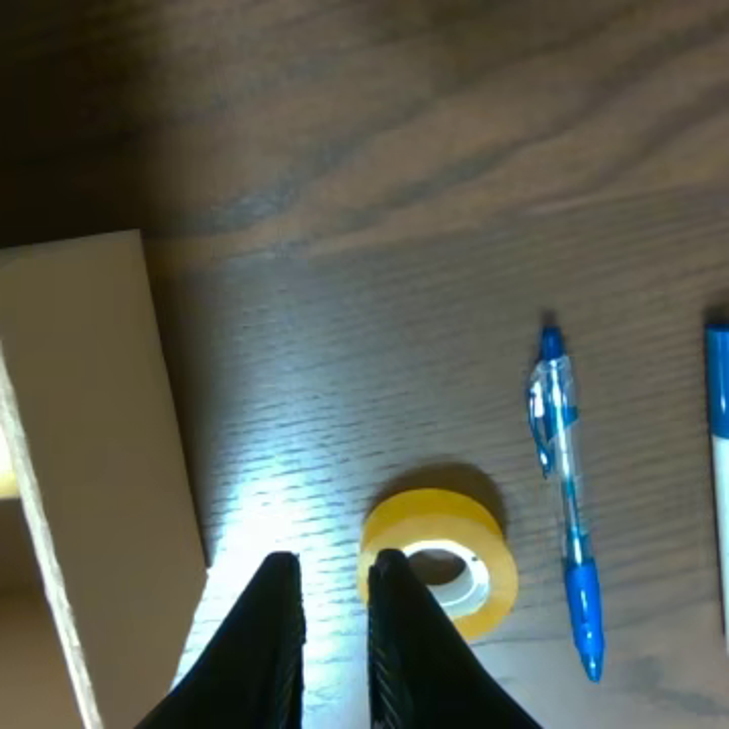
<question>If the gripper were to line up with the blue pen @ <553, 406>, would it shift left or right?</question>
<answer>The answer is right.</answer>
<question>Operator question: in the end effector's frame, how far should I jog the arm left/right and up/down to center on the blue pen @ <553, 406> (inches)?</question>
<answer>Move the gripper 2.9 inches right and 1.4 inches down.</answer>
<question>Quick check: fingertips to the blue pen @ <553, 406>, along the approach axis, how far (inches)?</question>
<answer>Approximately 5.0 inches.</answer>
